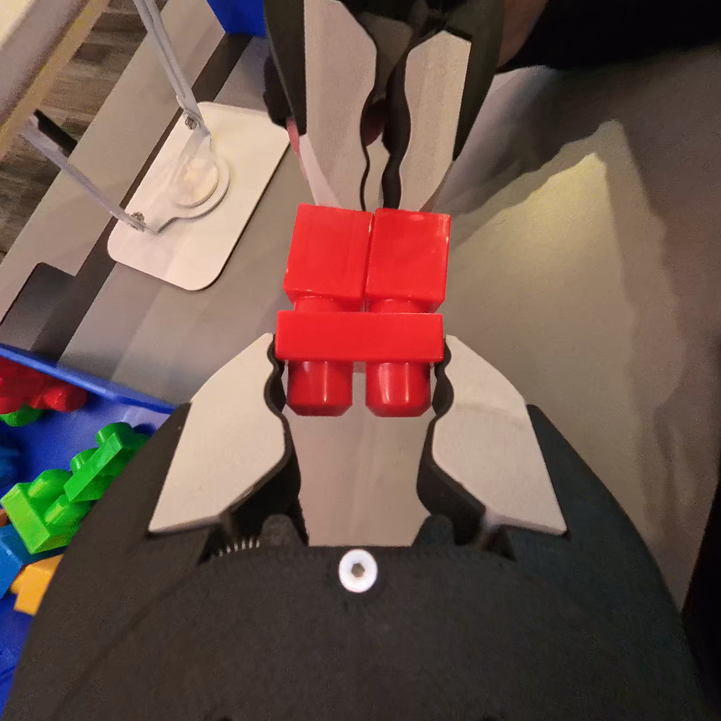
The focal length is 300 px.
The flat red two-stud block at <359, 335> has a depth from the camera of 112mm.
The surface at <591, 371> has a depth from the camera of 225mm.
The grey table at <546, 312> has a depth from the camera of 242mm.
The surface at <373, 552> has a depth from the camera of 52mm.
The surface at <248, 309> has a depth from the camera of 301mm.
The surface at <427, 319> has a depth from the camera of 113mm.
